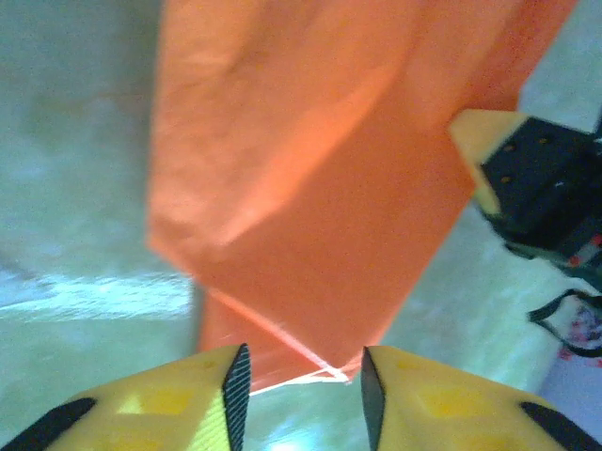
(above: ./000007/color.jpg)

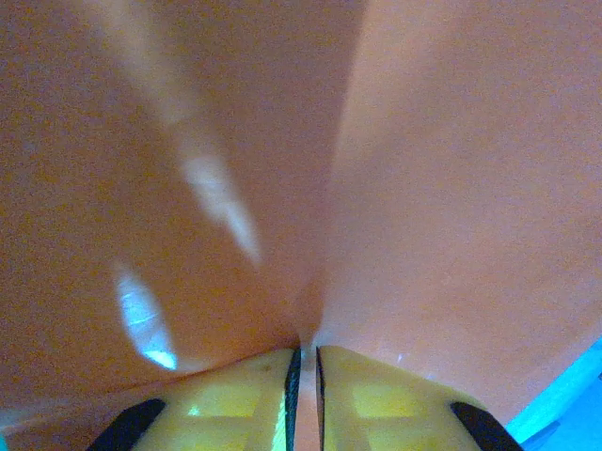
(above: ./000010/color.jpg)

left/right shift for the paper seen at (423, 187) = 1 inch right
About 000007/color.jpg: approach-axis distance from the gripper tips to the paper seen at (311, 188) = 4 inches
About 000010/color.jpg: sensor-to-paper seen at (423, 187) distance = 3 inches
